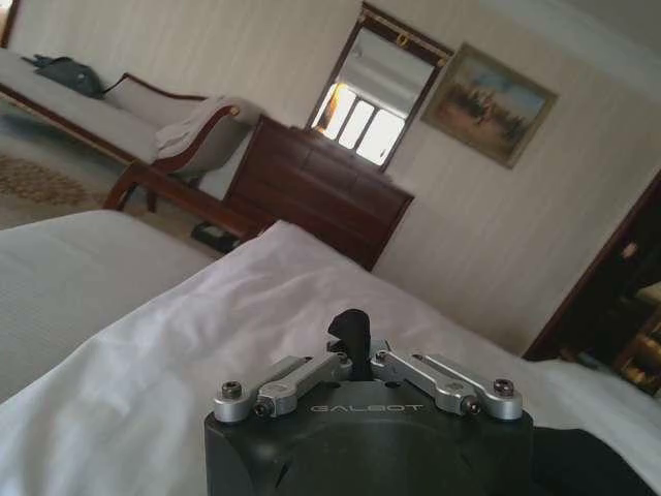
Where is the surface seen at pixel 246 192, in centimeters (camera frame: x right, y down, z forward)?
(-60.4, -42.2, 284.0)

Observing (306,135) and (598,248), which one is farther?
(598,248)

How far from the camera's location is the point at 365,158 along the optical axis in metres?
3.137

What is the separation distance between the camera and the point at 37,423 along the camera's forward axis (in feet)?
1.185

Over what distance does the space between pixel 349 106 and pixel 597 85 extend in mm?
1803

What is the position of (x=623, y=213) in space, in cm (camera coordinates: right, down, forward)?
(224.1, -30.9, 313.0)

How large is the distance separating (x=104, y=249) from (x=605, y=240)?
3.475 m

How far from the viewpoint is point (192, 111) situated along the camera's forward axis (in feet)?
9.338

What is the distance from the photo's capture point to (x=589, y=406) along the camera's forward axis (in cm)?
120.3

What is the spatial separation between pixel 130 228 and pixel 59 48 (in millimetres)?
2827

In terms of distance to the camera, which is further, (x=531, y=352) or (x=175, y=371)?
(x=531, y=352)

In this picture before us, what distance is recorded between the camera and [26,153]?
7.864 ft

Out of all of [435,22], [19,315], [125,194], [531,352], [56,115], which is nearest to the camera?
[19,315]

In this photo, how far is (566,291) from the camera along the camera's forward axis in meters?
3.301

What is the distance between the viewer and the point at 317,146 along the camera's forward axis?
273.3 cm

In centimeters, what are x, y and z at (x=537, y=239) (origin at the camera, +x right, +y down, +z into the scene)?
(161.9, -11.2, 322.2)

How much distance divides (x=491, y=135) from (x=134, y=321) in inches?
119.91

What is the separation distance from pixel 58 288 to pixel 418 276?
2.843 m

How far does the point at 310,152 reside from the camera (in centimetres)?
274.6

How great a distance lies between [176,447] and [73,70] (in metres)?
3.347

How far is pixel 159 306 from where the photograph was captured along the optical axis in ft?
2.137

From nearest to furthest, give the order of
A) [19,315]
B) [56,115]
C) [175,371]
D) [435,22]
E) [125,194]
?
1. [175,371]
2. [19,315]
3. [125,194]
4. [56,115]
5. [435,22]

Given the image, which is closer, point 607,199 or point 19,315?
point 19,315
